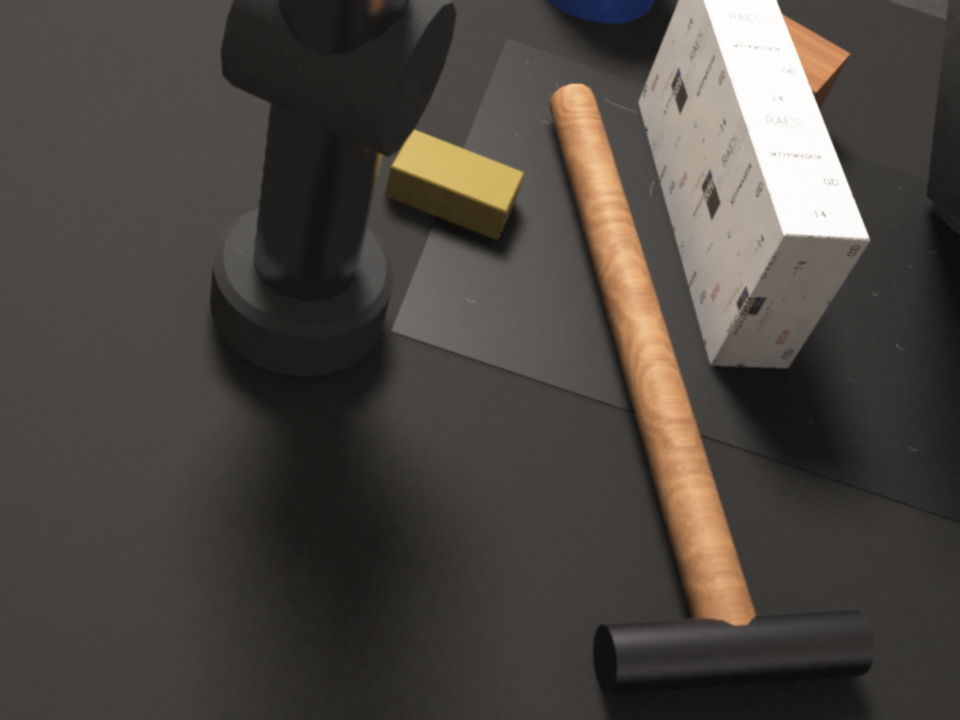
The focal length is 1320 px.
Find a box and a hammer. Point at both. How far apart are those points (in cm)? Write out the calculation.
Box: pixel (454, 184), depth: about 64.6 cm
Hammer: pixel (681, 476), depth: about 56.2 cm
Gap across the image: about 16.7 cm
Depth gap = 64.6 - 56.2 = 8.4 cm
Distance = sqrt(gap across the image^2 + depth gap^2) = sqrt(16.7^2 + 8.4^2) = 18.7 cm
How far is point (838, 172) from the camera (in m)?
0.598
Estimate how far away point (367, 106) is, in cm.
46.2
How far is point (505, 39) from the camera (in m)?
0.759
